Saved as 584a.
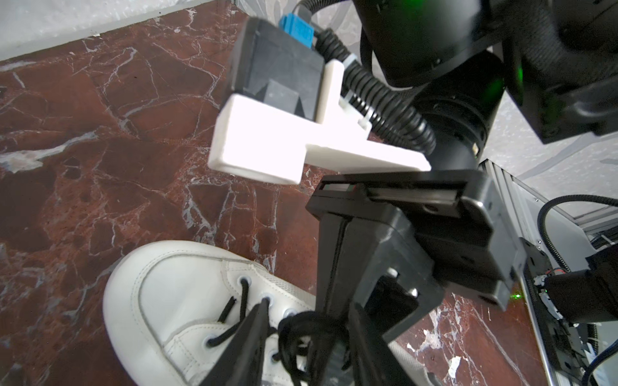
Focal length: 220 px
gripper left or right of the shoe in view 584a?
right
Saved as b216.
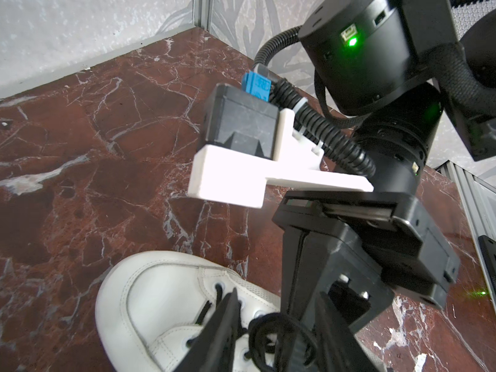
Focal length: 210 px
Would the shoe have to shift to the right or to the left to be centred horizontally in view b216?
right
